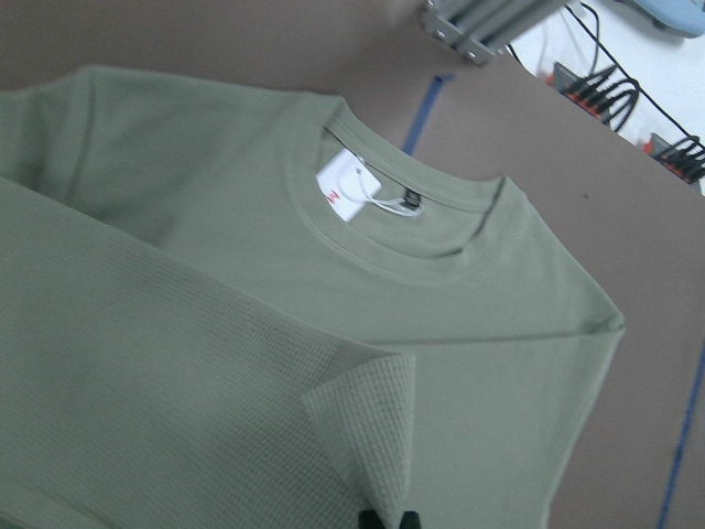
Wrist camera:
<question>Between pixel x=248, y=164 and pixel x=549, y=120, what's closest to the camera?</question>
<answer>Pretty sure it's pixel x=248, y=164.</answer>
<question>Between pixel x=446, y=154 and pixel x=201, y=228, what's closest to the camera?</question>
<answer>Pretty sure it's pixel x=201, y=228.</answer>
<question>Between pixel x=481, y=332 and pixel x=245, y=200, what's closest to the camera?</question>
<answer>Pretty sure it's pixel x=245, y=200.</answer>
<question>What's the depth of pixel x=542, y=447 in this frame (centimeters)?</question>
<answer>47 cm or so.</answer>
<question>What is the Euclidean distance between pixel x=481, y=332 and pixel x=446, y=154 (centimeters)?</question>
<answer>Around 16 cm.</answer>
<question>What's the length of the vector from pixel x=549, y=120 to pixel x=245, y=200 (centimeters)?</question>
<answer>approx 30 cm</answer>
